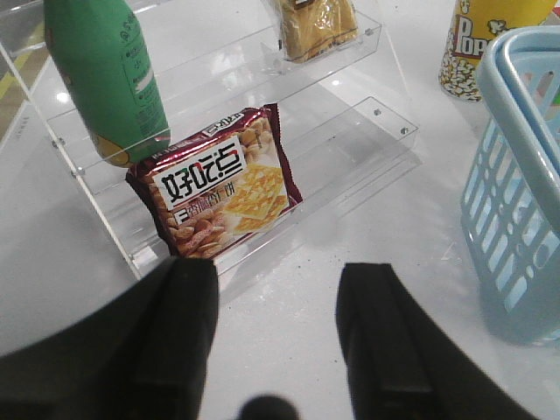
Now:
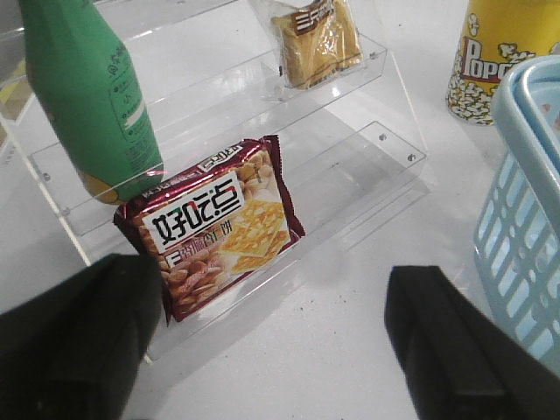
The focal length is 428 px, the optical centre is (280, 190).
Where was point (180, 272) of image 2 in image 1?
[187, 229]
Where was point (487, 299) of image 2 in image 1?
[472, 257]
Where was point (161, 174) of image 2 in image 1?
[168, 140]
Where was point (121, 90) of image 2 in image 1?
[132, 55]
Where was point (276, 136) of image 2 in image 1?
[275, 105]
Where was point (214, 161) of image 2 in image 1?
[218, 127]
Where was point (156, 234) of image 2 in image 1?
[165, 192]
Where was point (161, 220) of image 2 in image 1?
[169, 179]
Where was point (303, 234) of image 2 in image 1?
[300, 200]
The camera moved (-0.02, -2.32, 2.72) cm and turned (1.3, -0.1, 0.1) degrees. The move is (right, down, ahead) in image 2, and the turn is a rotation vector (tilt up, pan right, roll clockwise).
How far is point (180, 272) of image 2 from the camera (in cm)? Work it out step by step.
Match in image 1: (187, 229)
Lens distortion: small
Without the rotation = (187, 229) rotated by (-1.3, 0.1, -0.1) degrees = (188, 239)
Parallax in y = 239 - 272 = -33 px
Pixels from centre = 239 - 190 = 49 px
Depth = (focal length * move down - pixels from centre * move ahead) / parallax = (428 * (-2.32) - 49 * 2.72) / (-33) = (-992.96 - 133.28) / (-33) = -1126.24 / (-33) = 34.1 cm
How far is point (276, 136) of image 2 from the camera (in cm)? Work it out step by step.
Match in image 1: (275, 105)
Lens distortion: small
Without the rotation = (275, 105) rotated by (-1.3, 0.1, -0.1) degrees = (276, 115)
Parallax in y = 115 - 136 = -21 px
Pixels from centre = 115 - 190 = -75 px
Depth = (focal length * move down - pixels from centre * move ahead) / parallax = (428 * (-2.32) - (-75) * 2.72) / (-21) = (-992.96 - (-204)) / (-21) = -788.96 / (-21) = 37.6 cm
